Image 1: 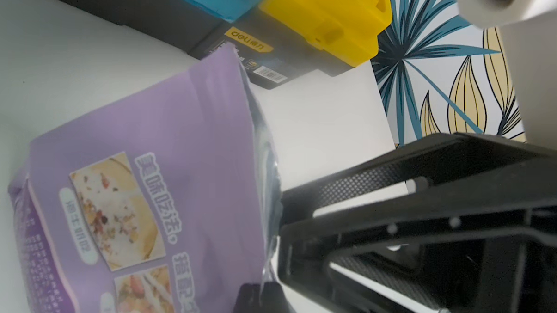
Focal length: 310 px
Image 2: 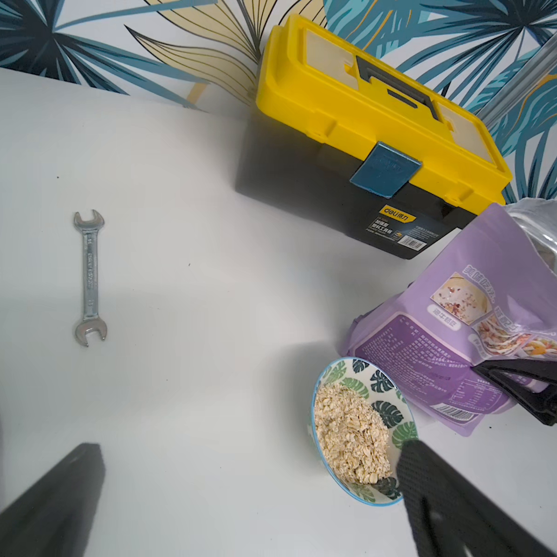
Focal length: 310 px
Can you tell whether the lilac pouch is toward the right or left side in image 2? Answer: right
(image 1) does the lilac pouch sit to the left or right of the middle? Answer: left
